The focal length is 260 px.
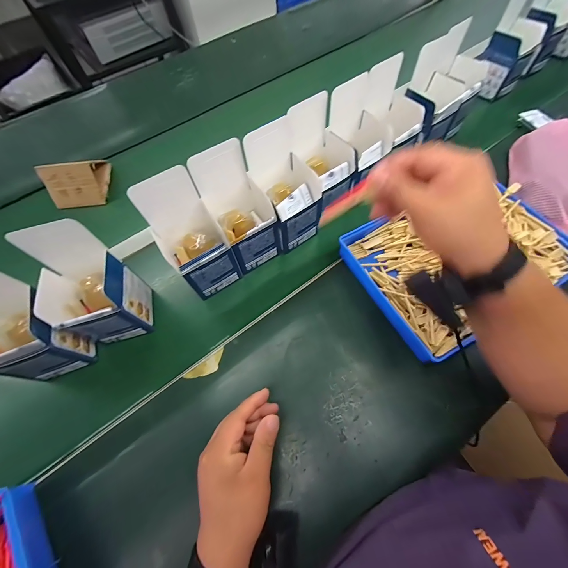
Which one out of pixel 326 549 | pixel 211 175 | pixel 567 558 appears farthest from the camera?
pixel 211 175

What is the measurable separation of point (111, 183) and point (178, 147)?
217 mm

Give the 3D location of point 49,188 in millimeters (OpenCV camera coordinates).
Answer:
(-473, -193, 526)

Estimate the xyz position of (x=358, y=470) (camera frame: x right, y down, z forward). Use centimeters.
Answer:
(9.3, 23.3, 32.5)

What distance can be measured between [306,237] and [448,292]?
10.99 inches

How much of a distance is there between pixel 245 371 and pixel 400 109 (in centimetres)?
54.3

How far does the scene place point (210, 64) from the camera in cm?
76.7

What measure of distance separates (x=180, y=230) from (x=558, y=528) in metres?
0.497

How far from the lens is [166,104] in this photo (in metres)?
0.713

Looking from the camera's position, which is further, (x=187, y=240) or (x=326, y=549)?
(x=187, y=240)

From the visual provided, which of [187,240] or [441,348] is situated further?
[187,240]

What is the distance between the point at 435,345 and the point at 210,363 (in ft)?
1.068

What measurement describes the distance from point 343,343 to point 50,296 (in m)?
0.411

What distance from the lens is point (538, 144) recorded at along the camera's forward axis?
0.481 metres

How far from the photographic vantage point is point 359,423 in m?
0.351

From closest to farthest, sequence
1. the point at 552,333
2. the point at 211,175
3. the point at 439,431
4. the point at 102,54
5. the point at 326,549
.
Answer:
the point at 552,333 < the point at 326,549 < the point at 439,431 < the point at 211,175 < the point at 102,54

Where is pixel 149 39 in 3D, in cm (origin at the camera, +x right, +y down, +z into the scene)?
(-81.1, -147.3, 157.1)

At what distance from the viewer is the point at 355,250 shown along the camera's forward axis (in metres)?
0.453

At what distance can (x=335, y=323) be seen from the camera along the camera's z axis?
15.79 inches

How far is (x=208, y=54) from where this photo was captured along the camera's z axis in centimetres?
79.0

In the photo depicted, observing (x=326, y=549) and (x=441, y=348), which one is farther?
(x=441, y=348)

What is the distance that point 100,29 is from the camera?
1.489 m

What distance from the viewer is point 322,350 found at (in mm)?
390
